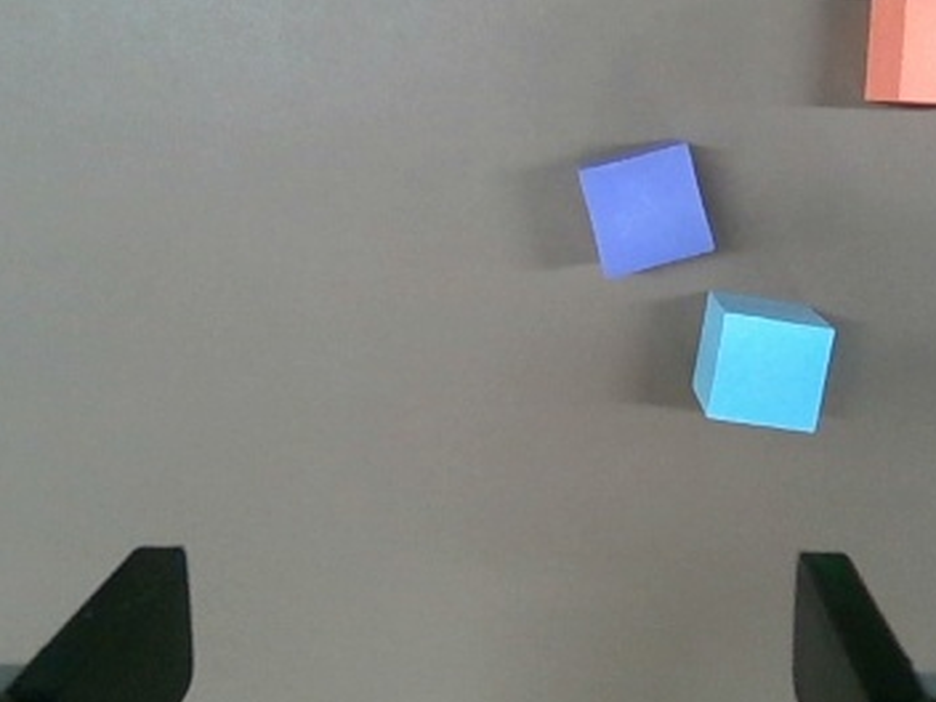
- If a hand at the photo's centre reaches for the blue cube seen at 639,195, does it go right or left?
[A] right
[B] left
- A
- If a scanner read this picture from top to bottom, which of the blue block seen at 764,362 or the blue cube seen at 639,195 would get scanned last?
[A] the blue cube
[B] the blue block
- B
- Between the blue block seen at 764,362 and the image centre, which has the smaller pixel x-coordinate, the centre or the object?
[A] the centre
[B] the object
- A
